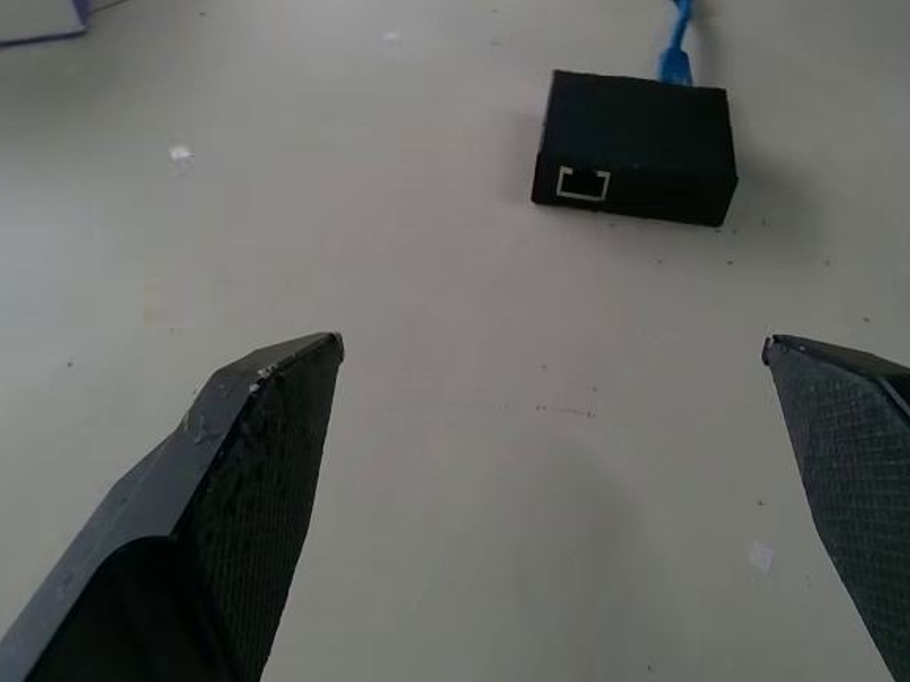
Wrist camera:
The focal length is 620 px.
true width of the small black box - 56 mm
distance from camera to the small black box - 183 mm
